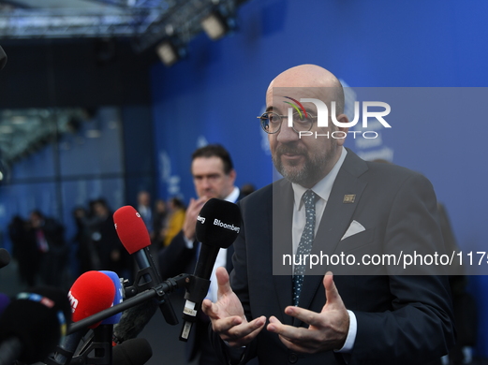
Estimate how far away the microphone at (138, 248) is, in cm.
135.3
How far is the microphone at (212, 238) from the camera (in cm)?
132.2
